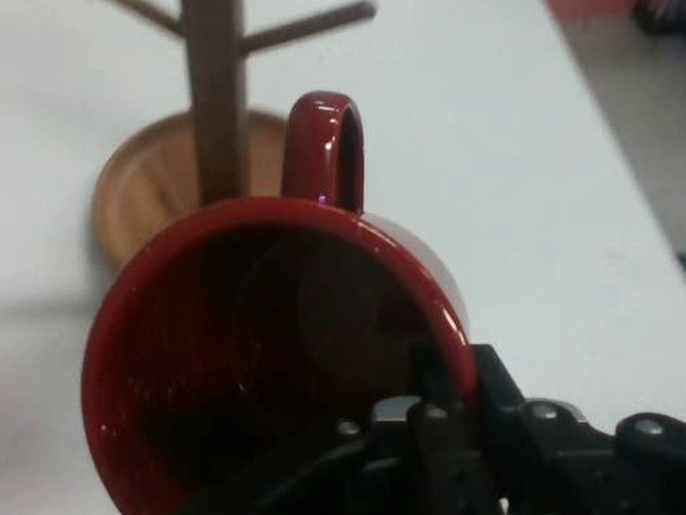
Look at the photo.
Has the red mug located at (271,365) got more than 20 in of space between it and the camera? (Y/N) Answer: N.
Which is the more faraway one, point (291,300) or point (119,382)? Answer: Point (291,300).
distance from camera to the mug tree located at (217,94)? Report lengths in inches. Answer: 14.1 in.
